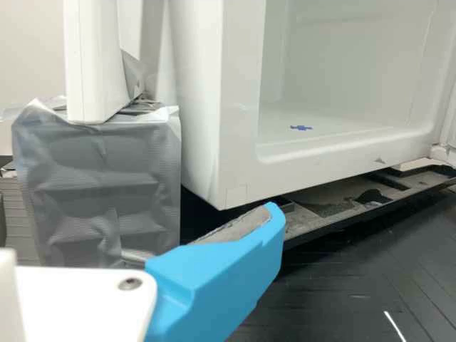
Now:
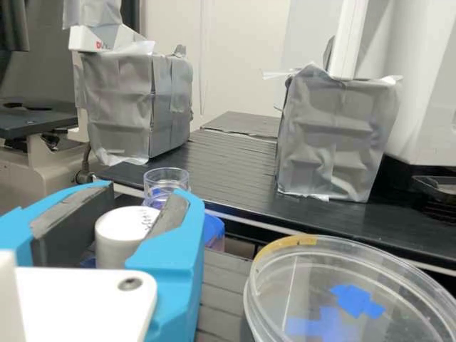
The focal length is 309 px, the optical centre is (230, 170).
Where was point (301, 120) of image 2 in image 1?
[48, 187]
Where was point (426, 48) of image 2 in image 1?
[203, 64]
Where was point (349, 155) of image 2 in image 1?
[138, 218]
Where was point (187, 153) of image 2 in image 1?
out of view
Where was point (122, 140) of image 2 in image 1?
out of view
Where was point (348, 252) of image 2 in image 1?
out of view
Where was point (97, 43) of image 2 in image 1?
out of view
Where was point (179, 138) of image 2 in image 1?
out of view
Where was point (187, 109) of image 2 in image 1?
out of view
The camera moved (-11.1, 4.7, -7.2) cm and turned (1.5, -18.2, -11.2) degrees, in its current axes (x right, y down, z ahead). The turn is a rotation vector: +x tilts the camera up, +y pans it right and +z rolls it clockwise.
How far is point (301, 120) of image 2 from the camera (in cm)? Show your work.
Match in image 1: (48, 187)
Lens distortion: small
With the camera's turn undone = (48, 187) rotated by (-1.5, 18.2, 11.2) degrees = (161, 170)
Shift in x = 161 − 301 = -140 px
Pixels from centre = 161 − 230 = -69 px
Depth = (focal length × move right − pixels from centre × move ahead) / shift = (309 × (-11.1) − (-69) × (-7.2)) / (-140) = (-3429.9 − 496.8) / (-140) = -3926.7 / (-140) = 28.0 cm
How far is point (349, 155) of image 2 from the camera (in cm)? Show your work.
Match in image 1: (138, 218)
Lens distortion: small
With the camera's turn undone = (138, 218) rotated by (-1.5, 18.2, 11.2) degrees = (230, 215)
Shift in x = 230 − 349 = -119 px
Pixels from centre = 230 − 230 = 0 px
Depth = (focal length × move right − pixels from centre × move ahead) / shift = (309 × (-11.1) − 0 × (-7.2)) / (-119) = (-3429.9 − 0) / (-119) = -3429.9 / (-119) = 28.8 cm
